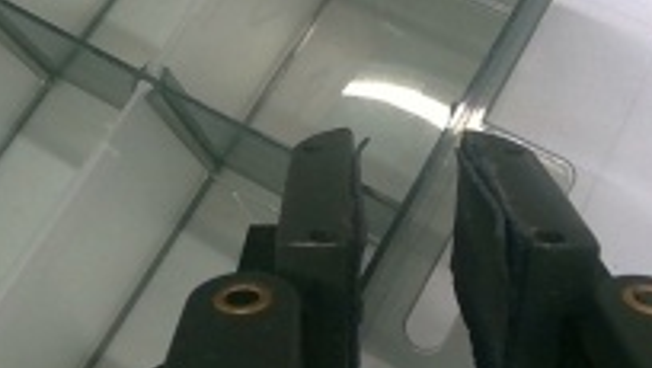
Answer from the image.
**Question:** Please report the distance between the lens and point (x=302, y=116). Measure in centimetres. Number only.
**Answer:** 15.5

**Question:** How much farther from the viewer is point (x=417, y=91) than point (x=177, y=75), in centimetres? Number only.
**Answer:** 3.0

**Question:** Along the viewing direction, how far away is point (x=365, y=33), in centimetres? Number only.
**Answer:** 15.9

**Question:** i need the depth for point (x=417, y=62)
Measure in centimetres. Number only.
**Answer:** 15.5

